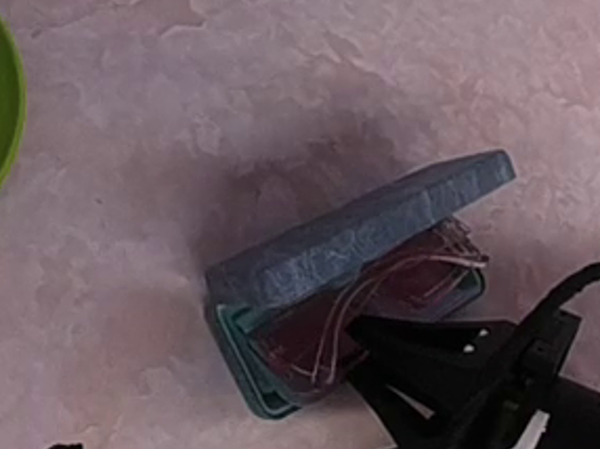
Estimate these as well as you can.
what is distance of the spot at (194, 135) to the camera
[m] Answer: Roughly 0.39 m.
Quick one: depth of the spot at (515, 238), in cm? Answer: About 47 cm.
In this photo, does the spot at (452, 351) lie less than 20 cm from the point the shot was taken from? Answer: Nope
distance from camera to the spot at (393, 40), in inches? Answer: Looks like 19 in.
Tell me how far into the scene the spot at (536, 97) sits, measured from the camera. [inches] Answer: Its depth is about 21 in.
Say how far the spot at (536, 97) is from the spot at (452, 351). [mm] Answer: Around 255 mm.
